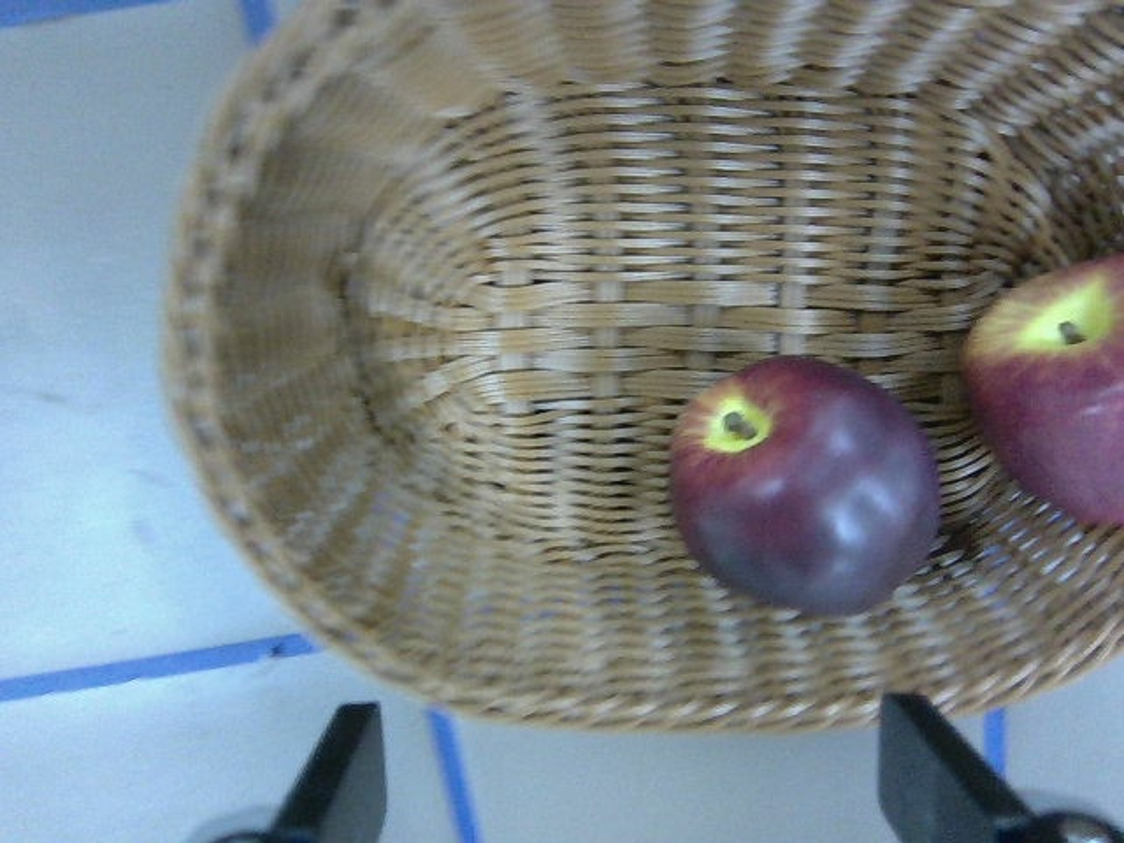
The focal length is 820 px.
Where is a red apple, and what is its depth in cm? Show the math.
Location: (805, 483)
Endpoints: (671, 485), (938, 485)
Apparent size = 938 - 671 = 267 px
Real size ~ 8.2 cm
Distance = focal length * real size / apparent size = 820 * 8.2 / 267 = 25.2 cm
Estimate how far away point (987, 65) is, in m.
0.24
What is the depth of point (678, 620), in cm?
28.9
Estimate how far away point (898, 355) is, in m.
0.29
